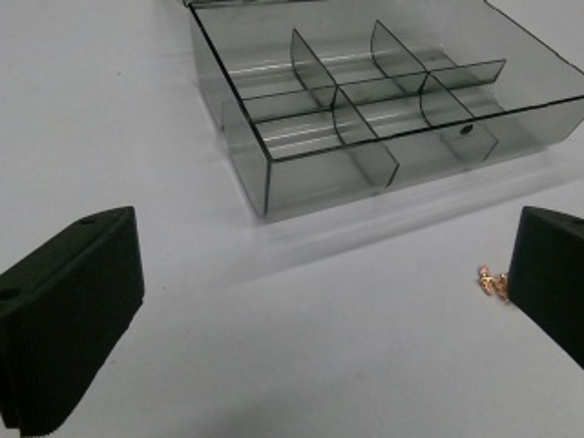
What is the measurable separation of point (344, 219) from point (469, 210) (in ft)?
0.216

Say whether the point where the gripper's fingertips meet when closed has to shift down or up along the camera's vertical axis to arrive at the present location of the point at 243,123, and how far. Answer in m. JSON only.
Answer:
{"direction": "up", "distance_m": 0.040}

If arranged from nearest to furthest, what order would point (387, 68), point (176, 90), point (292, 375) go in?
point (292, 375), point (176, 90), point (387, 68)

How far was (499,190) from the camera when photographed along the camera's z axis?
206mm

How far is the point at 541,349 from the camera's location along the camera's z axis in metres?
0.155

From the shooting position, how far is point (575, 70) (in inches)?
7.94

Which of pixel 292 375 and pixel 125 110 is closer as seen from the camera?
pixel 292 375

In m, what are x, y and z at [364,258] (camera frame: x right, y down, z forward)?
(0.032, 0.017, 0.173)

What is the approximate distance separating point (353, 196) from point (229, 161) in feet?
0.212

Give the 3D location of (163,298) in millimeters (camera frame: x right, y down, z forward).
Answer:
(-50, 31, 153)

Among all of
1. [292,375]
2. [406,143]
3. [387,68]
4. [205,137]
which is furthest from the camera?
[387,68]

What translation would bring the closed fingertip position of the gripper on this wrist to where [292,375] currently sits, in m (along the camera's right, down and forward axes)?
(-0.012, 0.054, 0.030)

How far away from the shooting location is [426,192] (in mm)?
201

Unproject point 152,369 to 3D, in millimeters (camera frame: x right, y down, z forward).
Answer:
(-48, 52, 138)

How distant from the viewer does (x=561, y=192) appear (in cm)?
21.1

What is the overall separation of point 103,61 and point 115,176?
96 millimetres

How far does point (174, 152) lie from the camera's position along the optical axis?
7.90 inches

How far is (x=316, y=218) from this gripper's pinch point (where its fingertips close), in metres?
0.072

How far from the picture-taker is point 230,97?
0.546 ft

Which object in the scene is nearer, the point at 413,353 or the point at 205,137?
the point at 413,353

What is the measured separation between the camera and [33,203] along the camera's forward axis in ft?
0.571

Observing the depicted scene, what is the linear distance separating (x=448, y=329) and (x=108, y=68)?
0.231 metres

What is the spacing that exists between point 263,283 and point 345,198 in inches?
2.19

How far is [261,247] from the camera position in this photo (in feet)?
0.562

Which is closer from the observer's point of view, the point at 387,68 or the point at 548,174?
the point at 548,174

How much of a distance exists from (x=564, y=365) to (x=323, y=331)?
3.77 inches

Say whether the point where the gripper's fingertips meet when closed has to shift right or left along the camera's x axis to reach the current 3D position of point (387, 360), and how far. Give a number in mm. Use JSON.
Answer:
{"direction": "right", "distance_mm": 24}
